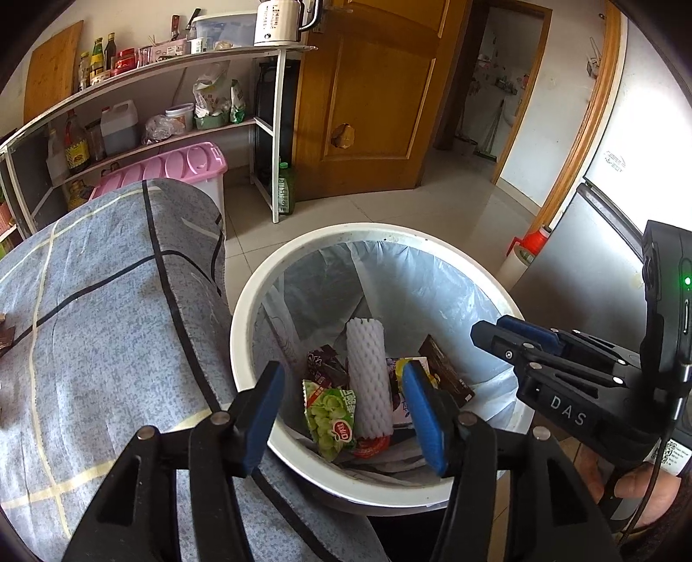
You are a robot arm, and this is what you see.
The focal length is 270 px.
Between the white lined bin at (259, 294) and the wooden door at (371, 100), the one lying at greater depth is the wooden door.
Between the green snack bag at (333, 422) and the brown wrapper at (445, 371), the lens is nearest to the green snack bag.
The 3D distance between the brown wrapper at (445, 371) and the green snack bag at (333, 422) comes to 12.9 centimetres.
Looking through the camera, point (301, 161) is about 103.9 centimetres away.
